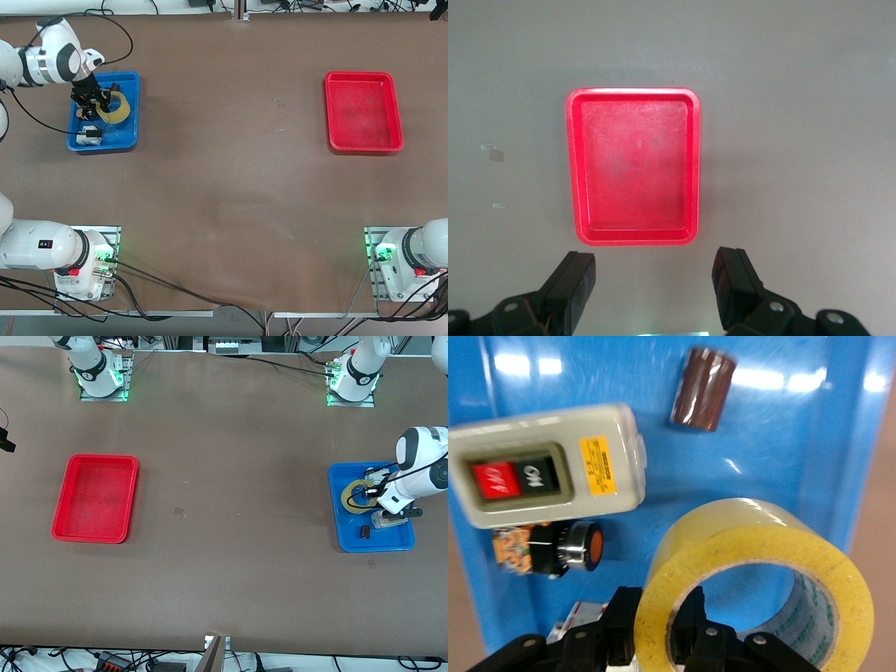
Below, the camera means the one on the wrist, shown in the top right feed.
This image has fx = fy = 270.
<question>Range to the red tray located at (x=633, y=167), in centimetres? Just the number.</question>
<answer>58.5</answer>
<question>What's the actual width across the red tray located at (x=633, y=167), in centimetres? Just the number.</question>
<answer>26.6</answer>
